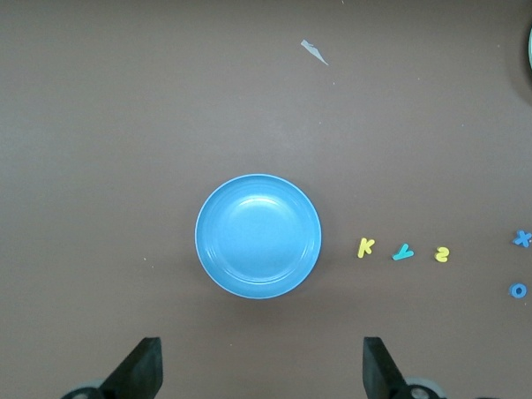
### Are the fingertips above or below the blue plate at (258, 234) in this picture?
below

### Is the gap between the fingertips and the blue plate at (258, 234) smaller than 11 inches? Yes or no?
no

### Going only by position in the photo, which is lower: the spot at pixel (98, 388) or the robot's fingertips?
the spot at pixel (98, 388)

